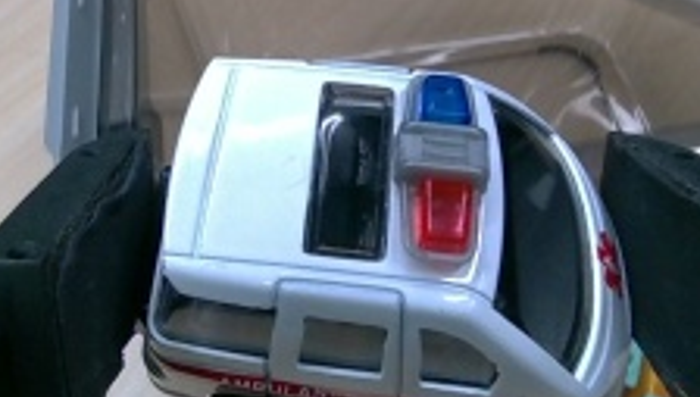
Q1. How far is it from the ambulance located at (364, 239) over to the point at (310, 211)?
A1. I get 0.7 centimeters.

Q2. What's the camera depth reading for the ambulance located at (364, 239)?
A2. It's roughly 8.1 centimeters from the lens.

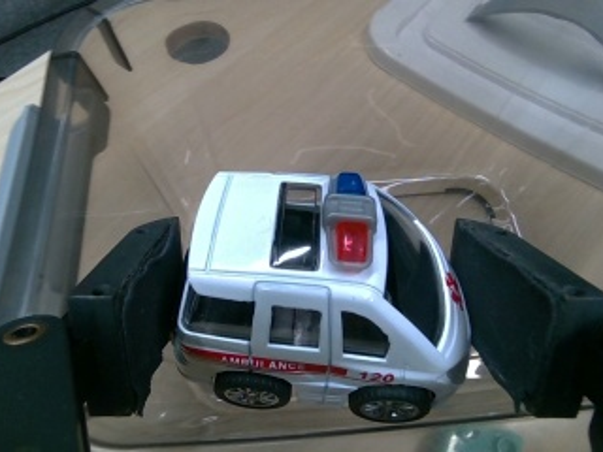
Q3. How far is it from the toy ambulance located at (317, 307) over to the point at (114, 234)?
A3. I get 20.4 centimeters.

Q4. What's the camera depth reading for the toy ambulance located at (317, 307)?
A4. It's roughly 7.9 centimeters from the lens.

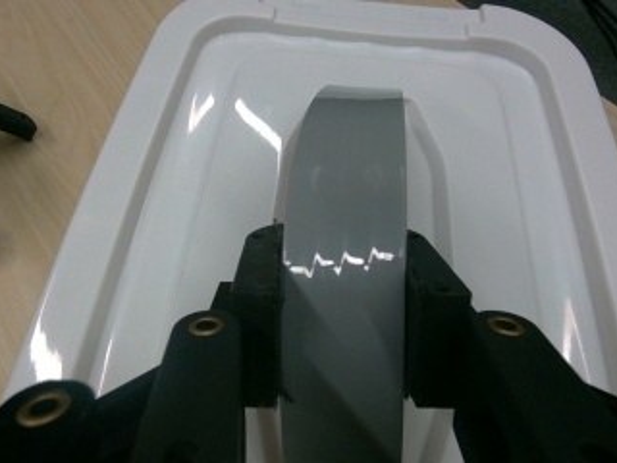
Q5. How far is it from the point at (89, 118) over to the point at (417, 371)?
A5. I get 34.3 centimeters.

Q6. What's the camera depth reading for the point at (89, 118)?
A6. It's roughly 33.0 centimeters from the lens.

